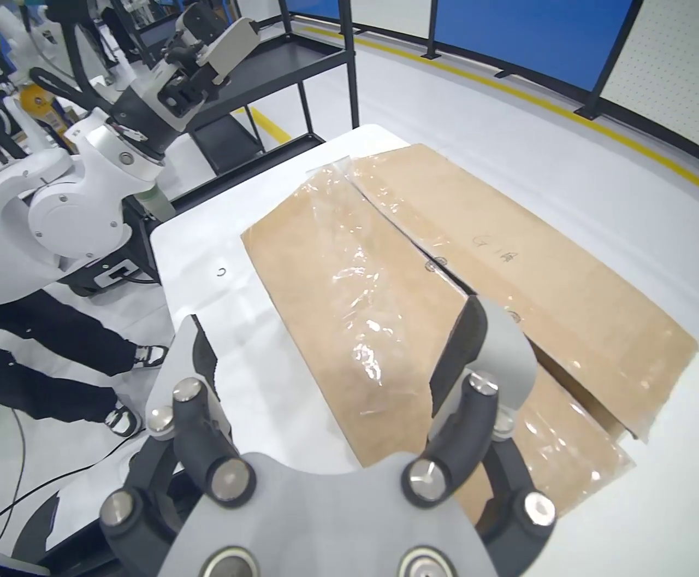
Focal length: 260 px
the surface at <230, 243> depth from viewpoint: 49.0 cm
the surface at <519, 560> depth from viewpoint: 5.4 cm
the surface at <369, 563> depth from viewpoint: 4.6 cm
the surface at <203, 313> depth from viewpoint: 41.5 cm
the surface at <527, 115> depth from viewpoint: 162.7 cm
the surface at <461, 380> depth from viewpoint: 7.9 cm
